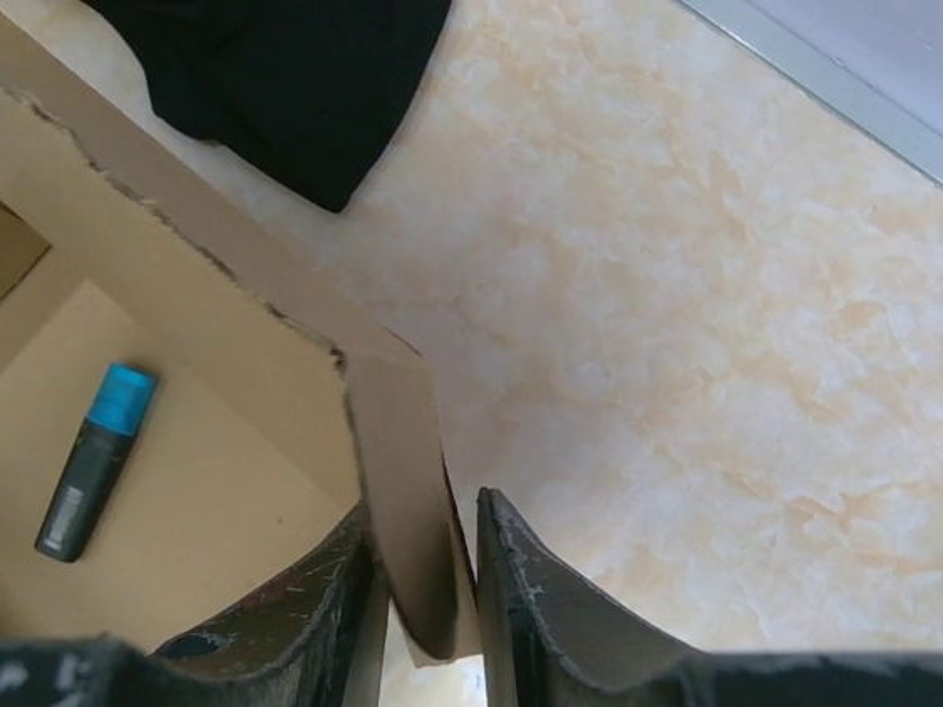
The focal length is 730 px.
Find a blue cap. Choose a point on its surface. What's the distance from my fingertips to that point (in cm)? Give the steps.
Where the fingertips would meet: pixel (433, 507), depth ≈ 14.9 cm
Blue cap: pixel (124, 394), depth ≈ 37.3 cm
Forward = object depth - fingertip depth = 37.3 - 14.9 = 22.4 cm
Right of the fingertips ≈ -16.6 cm
Down from the fingertips ≈ -2.7 cm
Total distance = sqrt(forward^2 + right^2 + down^2) = sqrt(22.4^2 + (-16.6)^2 + (-2.7)^2) = 28.0 cm
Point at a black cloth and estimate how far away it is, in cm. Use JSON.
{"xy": [282, 76], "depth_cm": 39.3}
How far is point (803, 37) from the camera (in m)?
0.384
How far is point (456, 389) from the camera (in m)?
0.377
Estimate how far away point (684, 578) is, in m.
0.358
